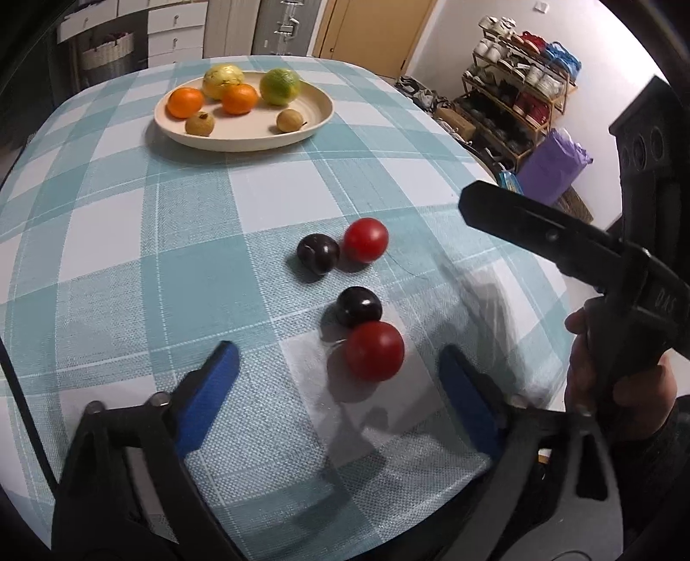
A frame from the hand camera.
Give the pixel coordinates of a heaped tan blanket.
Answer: I don't see a heaped tan blanket.
